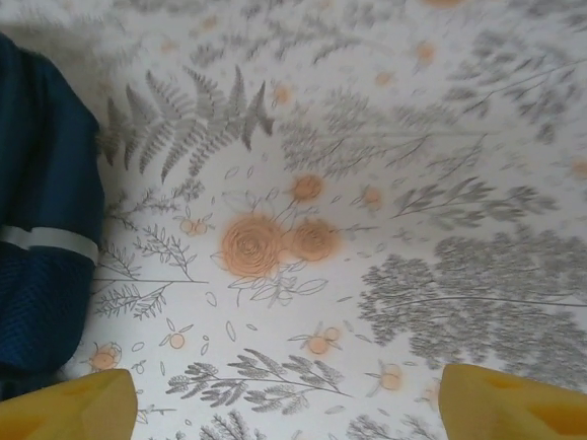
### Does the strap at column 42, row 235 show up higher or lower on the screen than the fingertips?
higher

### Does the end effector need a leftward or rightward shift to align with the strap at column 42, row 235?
left

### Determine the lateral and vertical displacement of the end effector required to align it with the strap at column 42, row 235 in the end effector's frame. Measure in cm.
13.3 cm left, 2.1 cm down

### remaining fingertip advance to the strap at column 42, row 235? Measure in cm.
12.8 cm

